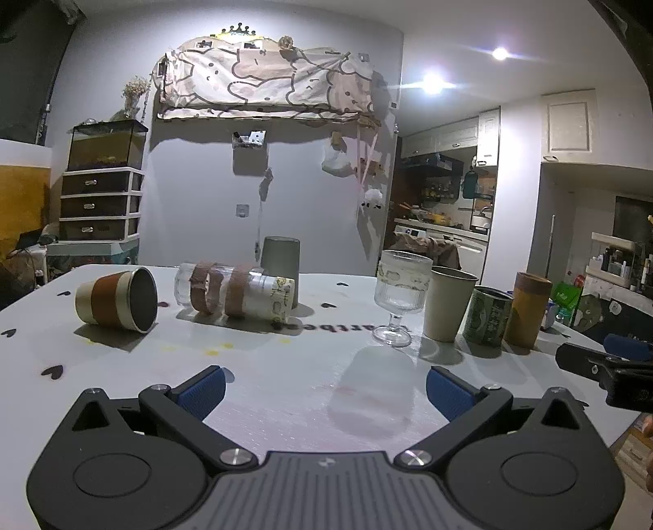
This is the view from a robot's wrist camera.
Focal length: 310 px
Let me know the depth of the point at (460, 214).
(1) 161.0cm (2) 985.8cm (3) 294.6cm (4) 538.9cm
(3)
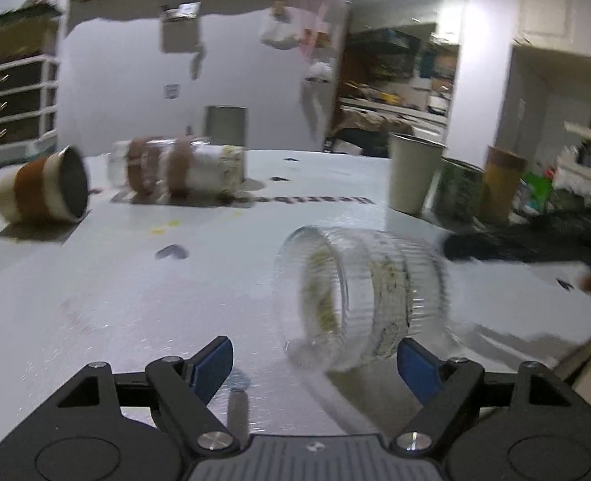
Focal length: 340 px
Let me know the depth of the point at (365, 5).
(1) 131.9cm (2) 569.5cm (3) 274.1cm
(3)
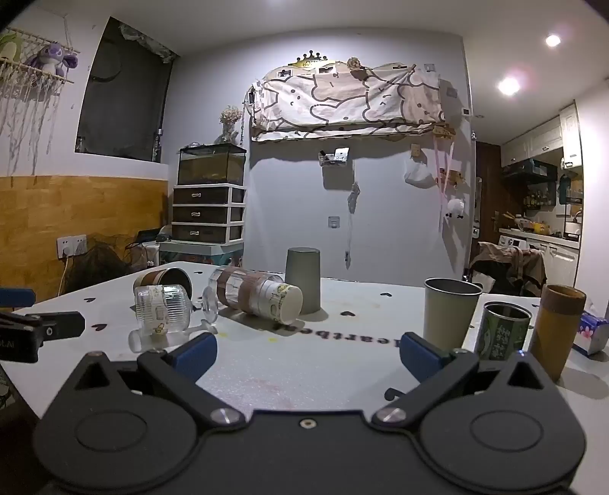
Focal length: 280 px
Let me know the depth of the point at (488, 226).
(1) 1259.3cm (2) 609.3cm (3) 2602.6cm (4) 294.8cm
(4)
